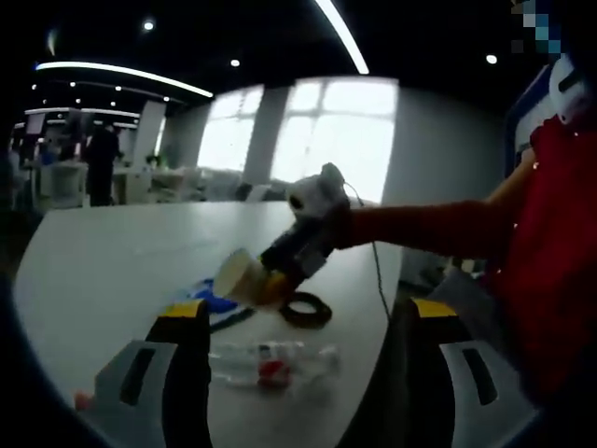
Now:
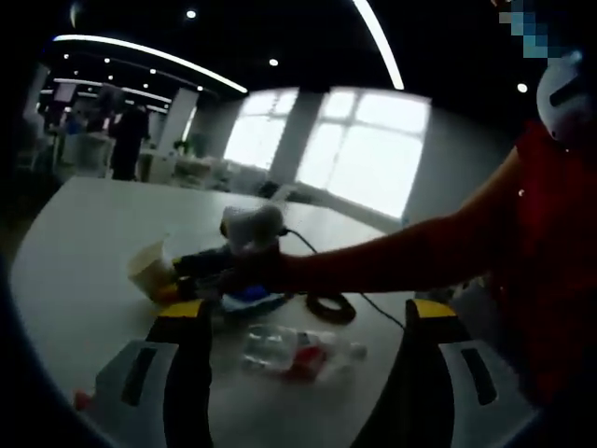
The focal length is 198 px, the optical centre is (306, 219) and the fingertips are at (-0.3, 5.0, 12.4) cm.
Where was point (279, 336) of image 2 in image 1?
[244, 350]
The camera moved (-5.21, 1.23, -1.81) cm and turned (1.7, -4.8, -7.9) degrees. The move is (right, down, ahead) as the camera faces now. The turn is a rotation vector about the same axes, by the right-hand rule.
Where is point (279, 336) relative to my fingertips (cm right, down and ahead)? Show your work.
Same point in image 1: (244, 350)
Lens distortion: too large to triangulate
Depth by eye: about 22.0 cm
Right of the camera: about -3.4 cm
Down from the camera: about 15.0 cm
Offset = (right, down, depth) - fingertips = (-3.4, 15.0, 22.0) - (-0.3, 5.0, 12.4) = (-3.1, 10.0, 9.6) cm
Between the fingers? no
